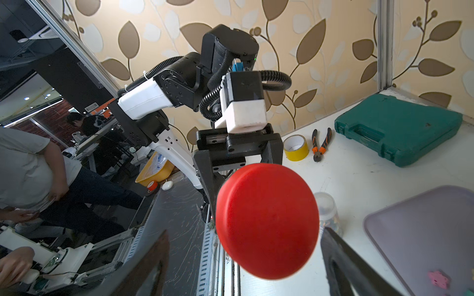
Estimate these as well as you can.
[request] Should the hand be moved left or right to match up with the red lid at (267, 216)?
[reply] right
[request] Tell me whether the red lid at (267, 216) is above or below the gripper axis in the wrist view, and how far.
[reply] 0.5 inches up
